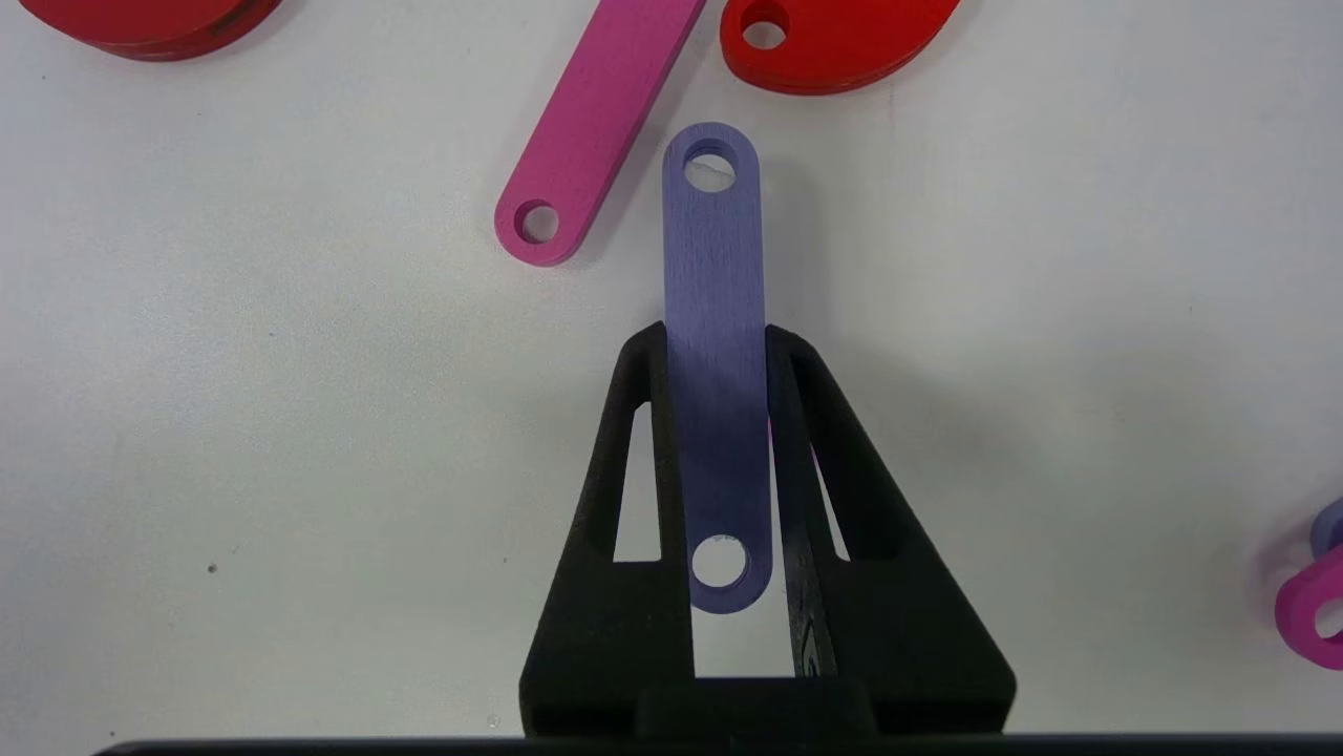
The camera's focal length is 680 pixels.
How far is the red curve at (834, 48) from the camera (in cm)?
14.5
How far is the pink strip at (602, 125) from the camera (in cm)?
13.9
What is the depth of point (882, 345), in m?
0.15
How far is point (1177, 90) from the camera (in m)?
0.15
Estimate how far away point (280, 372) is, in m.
0.15
